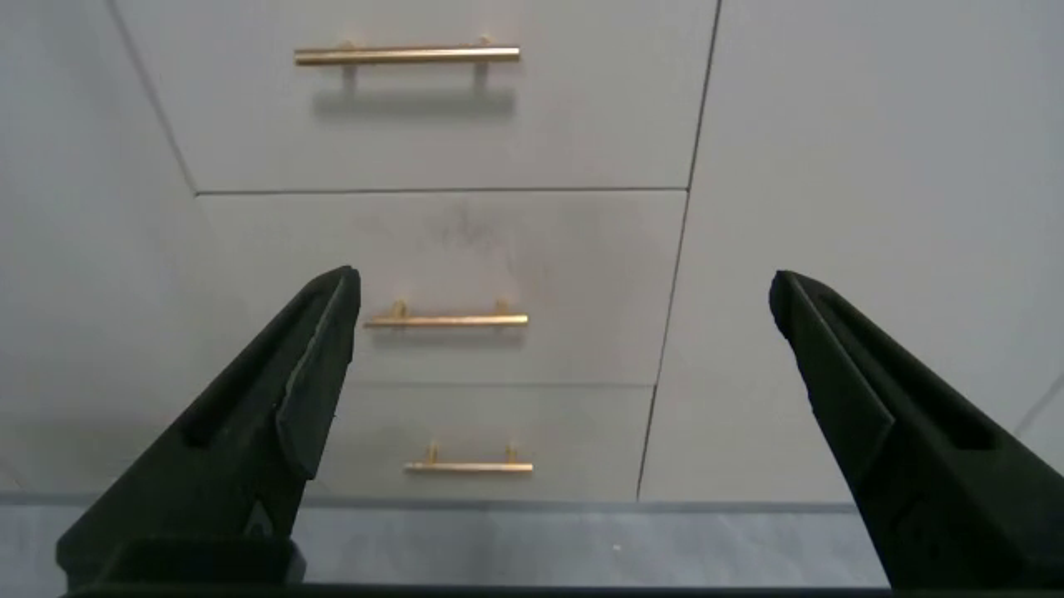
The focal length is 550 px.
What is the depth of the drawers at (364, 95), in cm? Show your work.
True span ≈ 38.0 cm
Endpoints: (158, 95), (699, 95)
Apparent span = 699 - 158 = 541 px
Distance = focal length · true span / apparent span = 550 · 38.0 / 541 = 38.6 cm
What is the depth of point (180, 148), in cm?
40.7
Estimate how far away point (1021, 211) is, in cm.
45.5
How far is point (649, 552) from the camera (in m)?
0.69
